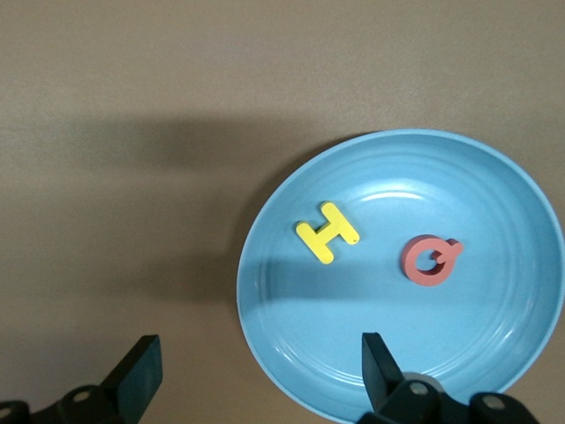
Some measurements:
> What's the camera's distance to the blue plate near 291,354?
233 millimeters
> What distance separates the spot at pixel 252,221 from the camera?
222 millimeters
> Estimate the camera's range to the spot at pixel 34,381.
255 millimeters
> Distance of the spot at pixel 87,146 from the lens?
213 millimeters
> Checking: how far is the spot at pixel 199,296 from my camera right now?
236 millimeters
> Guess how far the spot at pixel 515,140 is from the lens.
208 millimeters
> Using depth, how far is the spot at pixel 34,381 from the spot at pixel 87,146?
185 millimeters
